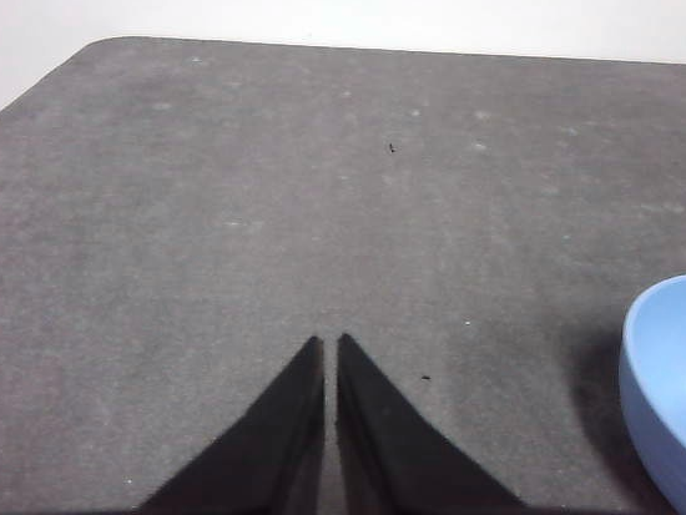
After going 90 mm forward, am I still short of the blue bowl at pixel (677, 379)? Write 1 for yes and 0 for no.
1

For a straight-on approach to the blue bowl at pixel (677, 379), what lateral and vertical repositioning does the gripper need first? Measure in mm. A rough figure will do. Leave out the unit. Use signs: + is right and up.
158, -90

